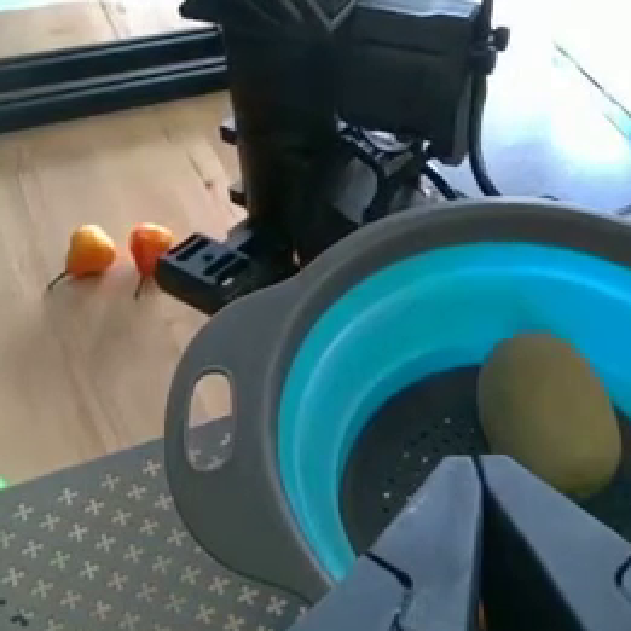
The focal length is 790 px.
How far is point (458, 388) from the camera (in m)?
0.330
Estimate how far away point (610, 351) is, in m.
0.324
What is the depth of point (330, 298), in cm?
27.7
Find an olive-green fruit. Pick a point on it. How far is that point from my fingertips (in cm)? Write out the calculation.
Where the fingertips would meet: pixel (488, 480), depth ≈ 10.9 cm
Olive-green fruit: pixel (545, 404), depth ≈ 28.8 cm
Forward = object depth − fingertip depth = 28.8 − 10.9 = 17.9 cm
Right of the fingertips ≈ 3.8 cm
Down from the fingertips ≈ 0.3 cm
Distance = √(forward² + right² + down²) = √(17.9² + 3.8² + 0.3²) = 18.3 cm
